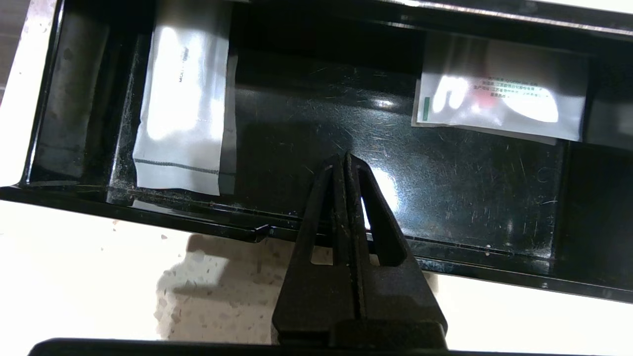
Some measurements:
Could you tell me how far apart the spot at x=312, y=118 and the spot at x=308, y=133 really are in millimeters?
7 mm
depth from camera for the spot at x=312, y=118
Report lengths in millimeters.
148 mm
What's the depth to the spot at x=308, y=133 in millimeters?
149 mm
